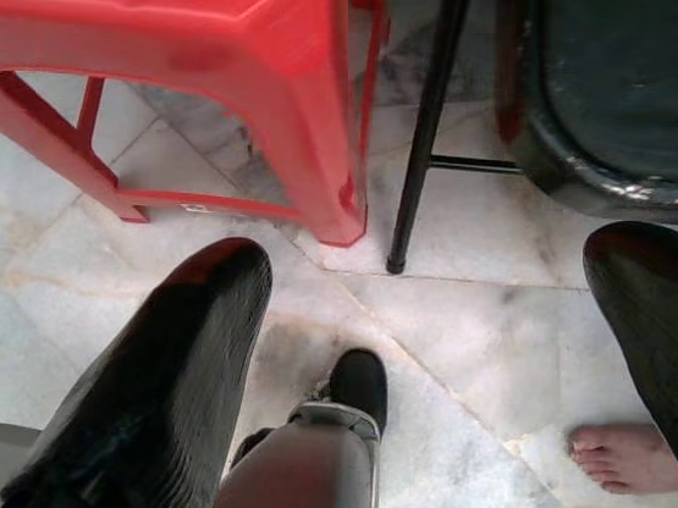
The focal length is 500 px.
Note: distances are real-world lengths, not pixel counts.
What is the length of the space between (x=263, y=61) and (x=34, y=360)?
0.604 meters

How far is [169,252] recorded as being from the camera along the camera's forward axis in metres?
0.661

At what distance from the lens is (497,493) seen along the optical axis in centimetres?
60.8

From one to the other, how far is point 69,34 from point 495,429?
59.7 cm

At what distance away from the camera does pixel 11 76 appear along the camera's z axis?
0.331 metres

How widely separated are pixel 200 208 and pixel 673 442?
0.525 m

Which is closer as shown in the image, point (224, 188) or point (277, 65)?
point (277, 65)

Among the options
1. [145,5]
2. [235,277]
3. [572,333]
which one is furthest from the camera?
[572,333]

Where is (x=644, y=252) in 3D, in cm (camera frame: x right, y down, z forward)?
(5.2, 0.0, 8.2)

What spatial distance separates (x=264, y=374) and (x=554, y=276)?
1.292 feet

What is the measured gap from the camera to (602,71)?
0.246 metres

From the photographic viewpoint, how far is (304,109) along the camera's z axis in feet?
0.907

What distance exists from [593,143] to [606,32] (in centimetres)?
6.1

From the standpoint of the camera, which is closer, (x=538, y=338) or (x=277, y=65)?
(x=277, y=65)

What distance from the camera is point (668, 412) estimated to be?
7.6 centimetres

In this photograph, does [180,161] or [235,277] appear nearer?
[235,277]

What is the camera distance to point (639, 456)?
0.572 m

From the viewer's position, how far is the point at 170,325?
0.221 ft

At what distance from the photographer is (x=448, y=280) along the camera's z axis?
639mm

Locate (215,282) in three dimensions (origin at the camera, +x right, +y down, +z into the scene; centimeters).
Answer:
(-1.9, 0.4, 7.6)

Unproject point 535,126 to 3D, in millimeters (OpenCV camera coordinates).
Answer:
(102, -66, 251)

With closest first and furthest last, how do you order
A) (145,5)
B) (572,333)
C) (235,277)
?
(235,277), (145,5), (572,333)

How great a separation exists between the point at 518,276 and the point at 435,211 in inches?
5.35
